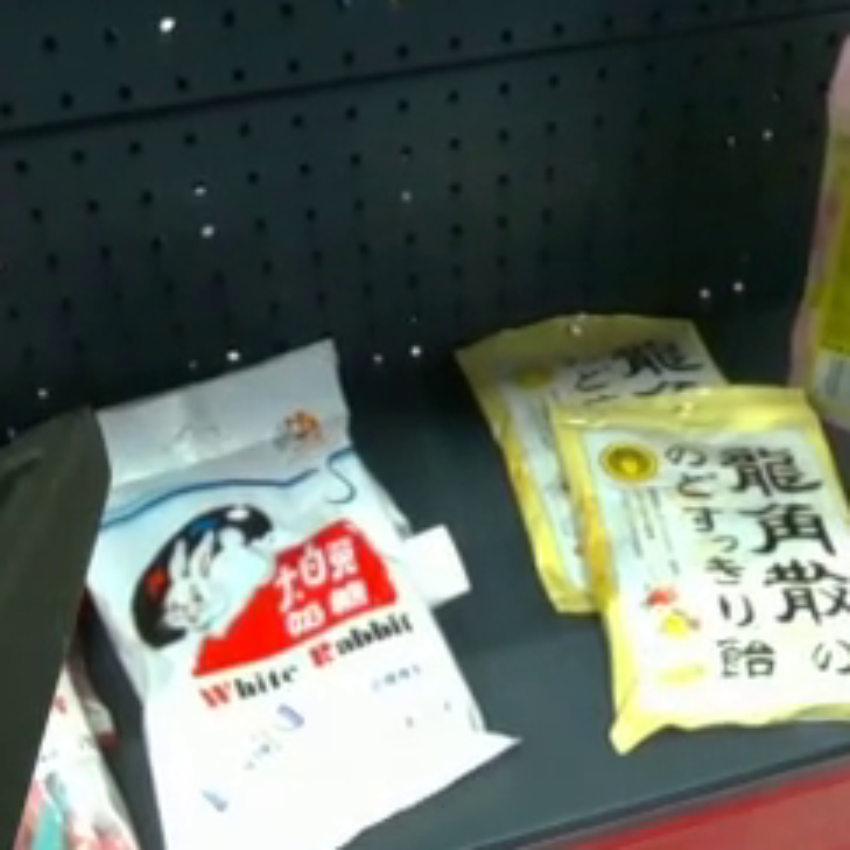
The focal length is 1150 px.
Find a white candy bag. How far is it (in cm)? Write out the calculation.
Location: (313, 715)
Endpoints: (130, 675), (403, 550)
Apparent size = √((403 − 130)² + (675 − 550)²) = 300 px
True size ≈ 12.2 cm
Distance = focal length × true size / apparent size = 1150 × 12.2 / 300 = 46.8 cm
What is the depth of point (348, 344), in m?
0.619
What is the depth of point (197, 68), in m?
0.503
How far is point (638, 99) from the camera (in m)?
0.577
